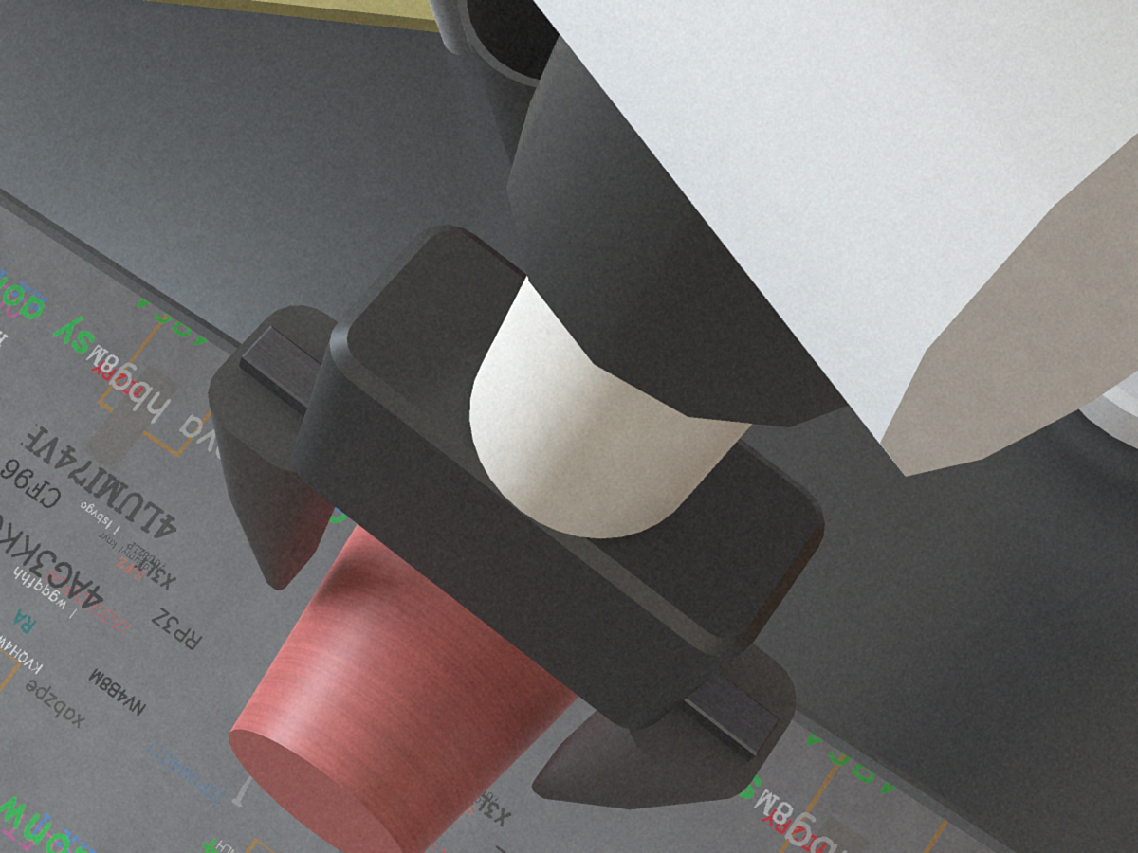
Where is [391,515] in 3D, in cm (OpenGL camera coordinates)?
(-3.4, -1.7, -36.1)

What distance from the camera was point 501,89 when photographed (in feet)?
2.090

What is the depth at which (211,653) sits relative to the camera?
1.306 meters

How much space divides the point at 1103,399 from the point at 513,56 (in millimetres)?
251

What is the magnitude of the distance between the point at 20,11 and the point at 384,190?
0.180 metres

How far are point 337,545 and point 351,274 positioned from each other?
24.74 inches

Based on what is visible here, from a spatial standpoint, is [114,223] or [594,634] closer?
[594,634]

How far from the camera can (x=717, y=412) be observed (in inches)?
9.73

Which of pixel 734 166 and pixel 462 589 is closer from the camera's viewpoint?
pixel 734 166

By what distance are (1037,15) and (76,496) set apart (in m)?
1.270

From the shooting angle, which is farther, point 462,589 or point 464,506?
point 462,589

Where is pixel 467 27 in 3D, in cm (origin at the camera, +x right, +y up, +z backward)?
(-3.4, 13.4, -63.0)

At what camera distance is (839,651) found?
2.108 ft

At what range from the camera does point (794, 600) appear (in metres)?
0.650

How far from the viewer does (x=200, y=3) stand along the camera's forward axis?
2.489ft

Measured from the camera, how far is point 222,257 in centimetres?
72.2

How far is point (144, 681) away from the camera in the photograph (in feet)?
4.282

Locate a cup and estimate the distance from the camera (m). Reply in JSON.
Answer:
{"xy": [390, 707], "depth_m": 0.447}
